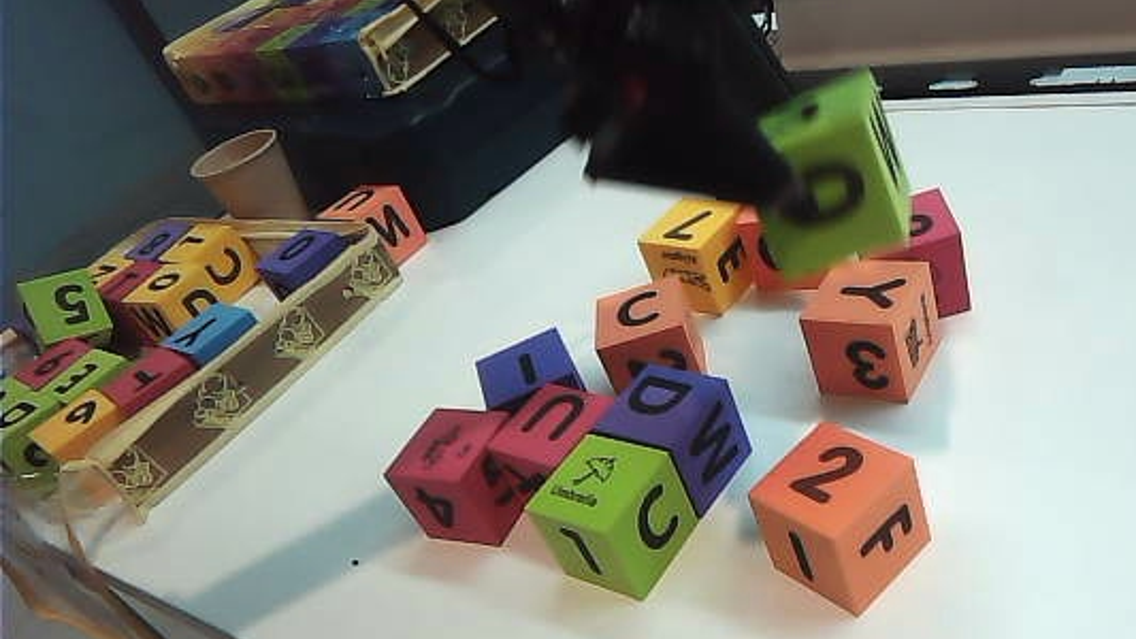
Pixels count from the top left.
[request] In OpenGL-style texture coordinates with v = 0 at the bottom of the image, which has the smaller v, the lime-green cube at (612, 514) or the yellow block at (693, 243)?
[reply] The lime-green cube.
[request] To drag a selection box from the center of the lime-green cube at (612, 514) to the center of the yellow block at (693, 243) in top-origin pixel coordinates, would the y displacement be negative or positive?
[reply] Negative.
